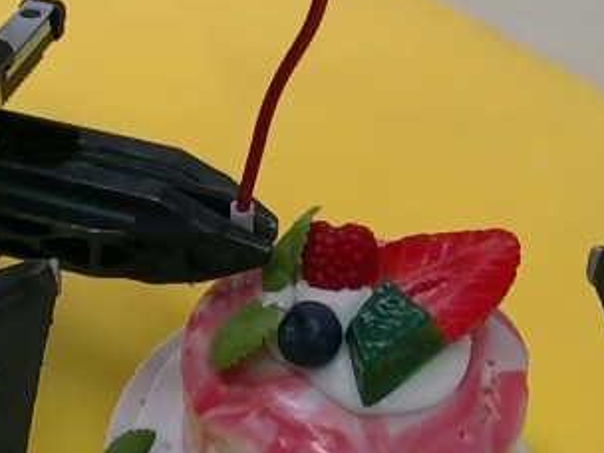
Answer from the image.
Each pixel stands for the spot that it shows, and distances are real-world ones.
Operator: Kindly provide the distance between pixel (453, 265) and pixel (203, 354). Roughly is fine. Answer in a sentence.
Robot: The actual distance between pixel (453, 265) and pixel (203, 354) is close to 58 millimeters.
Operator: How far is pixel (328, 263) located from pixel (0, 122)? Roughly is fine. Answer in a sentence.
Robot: The actual distance between pixel (328, 263) and pixel (0, 122) is close to 84 millimeters.
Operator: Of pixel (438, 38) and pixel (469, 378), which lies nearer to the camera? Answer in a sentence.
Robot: Of pixel (438, 38) and pixel (469, 378), the one in front from the camera's view is pixel (469, 378).
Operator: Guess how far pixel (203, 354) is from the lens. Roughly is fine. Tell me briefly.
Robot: In camera coordinates, pixel (203, 354) has a depth of 173 millimeters.
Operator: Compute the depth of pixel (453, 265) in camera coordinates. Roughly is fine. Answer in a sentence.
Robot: Seen from the camera, pixel (453, 265) lies at a depth of 175 millimeters.
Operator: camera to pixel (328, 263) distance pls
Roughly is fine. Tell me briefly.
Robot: The scene depth at pixel (328, 263) is 173 millimeters.
